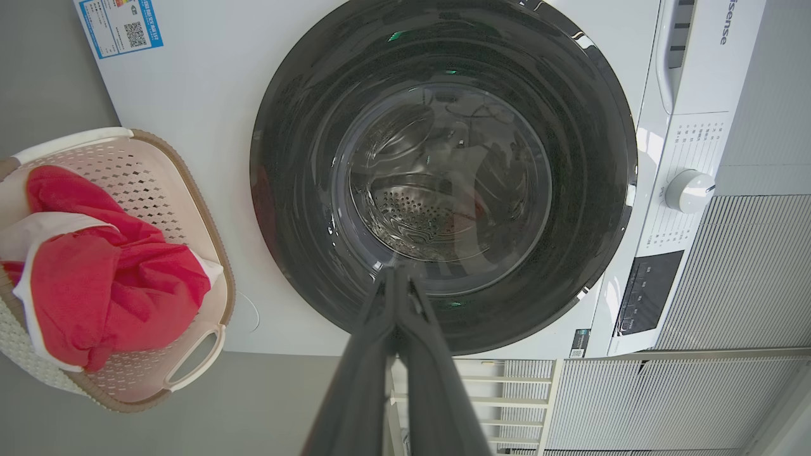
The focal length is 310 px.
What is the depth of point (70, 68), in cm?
35.4
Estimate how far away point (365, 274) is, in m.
0.444
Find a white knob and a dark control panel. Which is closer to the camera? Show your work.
White knob: pixel (690, 190), depth ≈ 35.0 cm
Dark control panel: pixel (649, 292), depth ≈ 42.5 cm
Compare the depths: 35.0 < 42.5
Closer: white knob
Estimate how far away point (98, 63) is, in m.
0.371
